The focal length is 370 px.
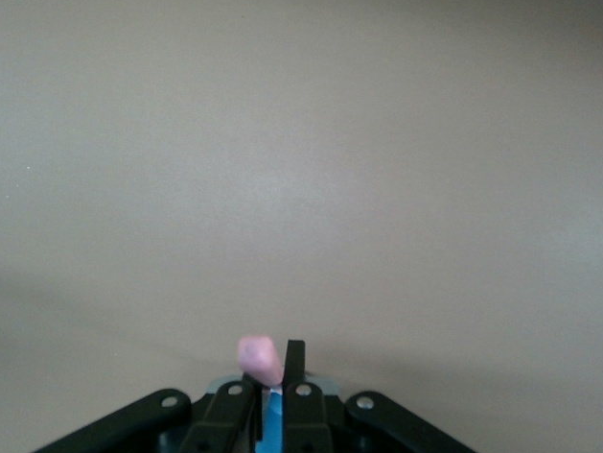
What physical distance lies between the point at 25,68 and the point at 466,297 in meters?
0.554

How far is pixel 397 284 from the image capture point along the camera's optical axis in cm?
38.7

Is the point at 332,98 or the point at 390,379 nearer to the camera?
the point at 390,379

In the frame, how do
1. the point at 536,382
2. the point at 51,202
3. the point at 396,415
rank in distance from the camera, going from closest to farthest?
the point at 396,415 < the point at 536,382 < the point at 51,202

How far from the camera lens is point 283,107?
40.8 cm

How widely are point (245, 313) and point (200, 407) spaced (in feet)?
0.911

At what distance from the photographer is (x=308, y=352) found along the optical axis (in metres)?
0.387

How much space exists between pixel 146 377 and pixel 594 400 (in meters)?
0.462

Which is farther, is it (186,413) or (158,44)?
(158,44)

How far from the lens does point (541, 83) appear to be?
394 mm

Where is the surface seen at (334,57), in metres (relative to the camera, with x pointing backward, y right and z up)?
(-0.409, 0.036, 0.187)

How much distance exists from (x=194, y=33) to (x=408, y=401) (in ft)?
1.523

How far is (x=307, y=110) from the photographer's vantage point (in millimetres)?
406

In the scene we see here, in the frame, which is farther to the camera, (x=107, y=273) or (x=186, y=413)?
(x=107, y=273)

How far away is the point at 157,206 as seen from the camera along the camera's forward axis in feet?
1.336

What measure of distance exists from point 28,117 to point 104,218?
150 millimetres

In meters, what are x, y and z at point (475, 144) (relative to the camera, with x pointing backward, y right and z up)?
(-0.393, 0.186, 0.088)

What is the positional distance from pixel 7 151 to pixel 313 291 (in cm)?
38.2

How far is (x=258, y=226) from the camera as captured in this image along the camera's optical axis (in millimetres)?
400

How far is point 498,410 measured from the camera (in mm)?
372

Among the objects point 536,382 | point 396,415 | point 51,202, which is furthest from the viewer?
point 51,202

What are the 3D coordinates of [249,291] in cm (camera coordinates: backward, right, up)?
(-39.5, -5.5, -6.9)

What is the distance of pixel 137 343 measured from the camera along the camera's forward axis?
0.397 metres
